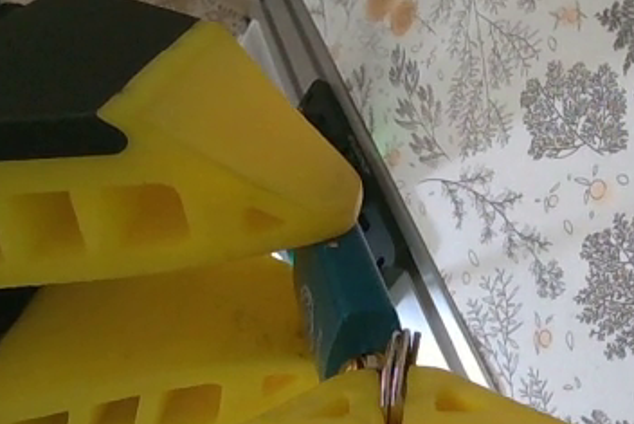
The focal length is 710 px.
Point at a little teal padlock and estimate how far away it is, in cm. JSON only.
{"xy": [343, 294], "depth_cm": 9.5}
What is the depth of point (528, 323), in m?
0.33
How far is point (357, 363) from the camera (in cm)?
9.5
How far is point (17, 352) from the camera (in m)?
0.11
